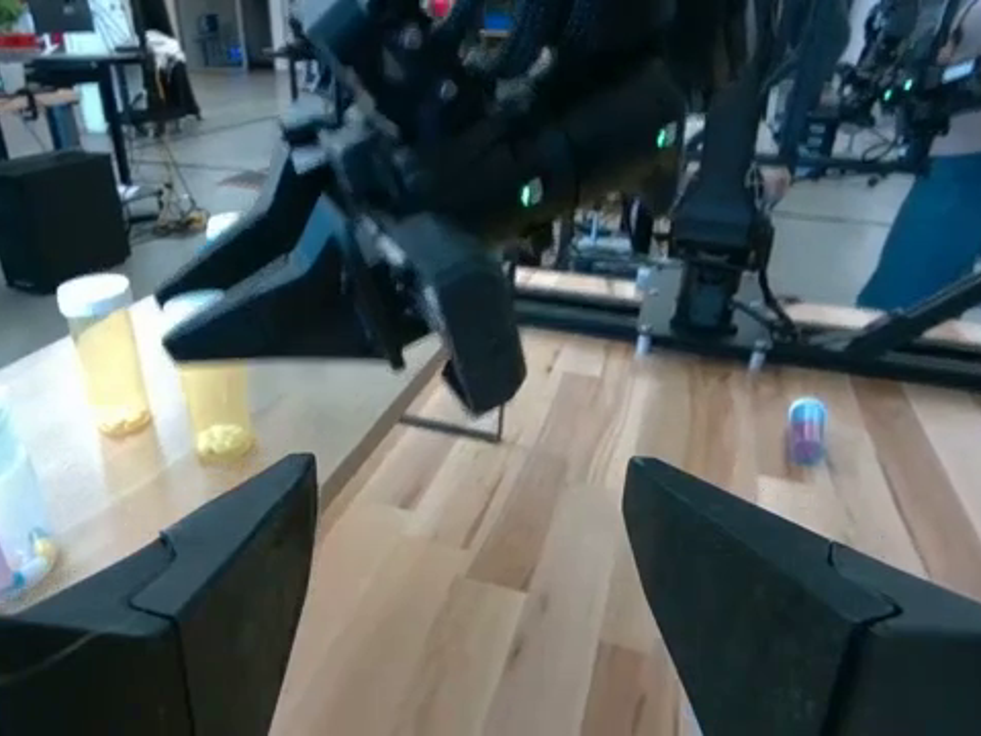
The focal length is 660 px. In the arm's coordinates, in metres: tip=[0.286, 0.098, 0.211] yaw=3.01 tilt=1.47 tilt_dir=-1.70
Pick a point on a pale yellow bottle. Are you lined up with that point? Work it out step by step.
Pale yellow bottle: pixel (95, 297)
Spot straight below the gripper: below the image
Gap right in the image ~ -0.138 m
Gap up in the image ~ 0.153 m
Image right, in the arm's axes = (cos(yaw), sin(yaw)) = (cos(3.01), sin(3.01)) = (-0.991, 0.131)
Image up, in the arm's axes = (-sin(yaw), cos(yaw)) = (-0.131, -0.991)
Move = gap right * image right + gap up * image up = -0.138 * (-0.991, 0.131) + 0.153 * (-0.131, -0.991) = (0.117, -0.170) m
Target = tip + move = (0.286, 0.098) + (0.117, -0.170) = (0.403, -0.072) m
Length of the move = sqrt(0.117**2 + (-0.170)**2) = 0.206 m
Lined up (within 0.02 m)? 0.206 >= 0.02, so no
